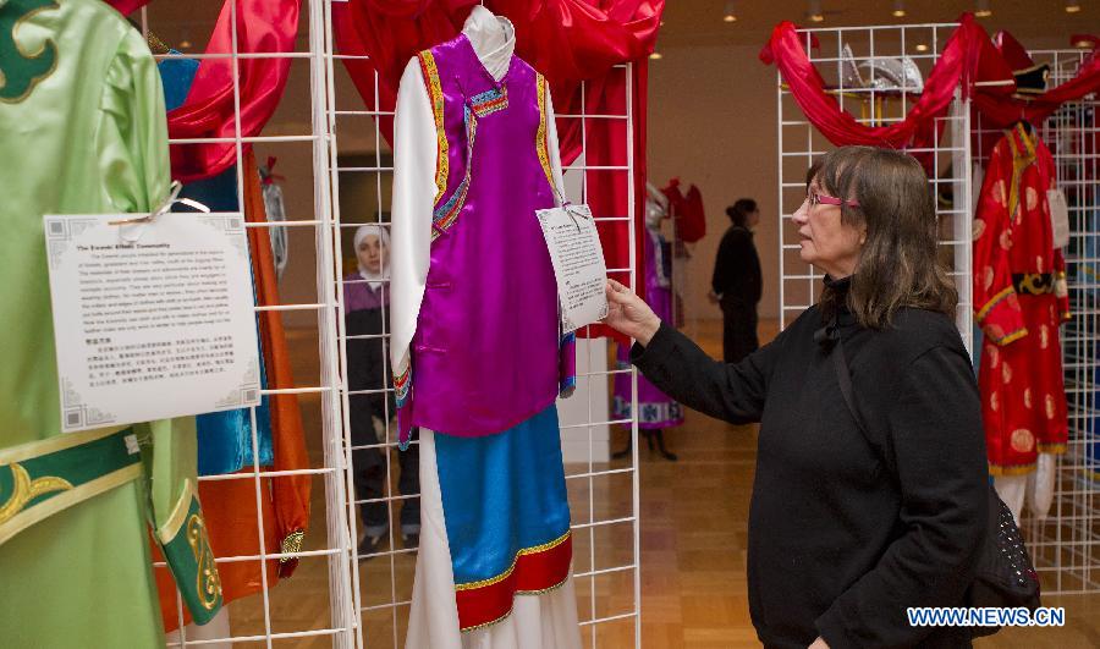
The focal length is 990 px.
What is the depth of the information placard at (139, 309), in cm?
121.2
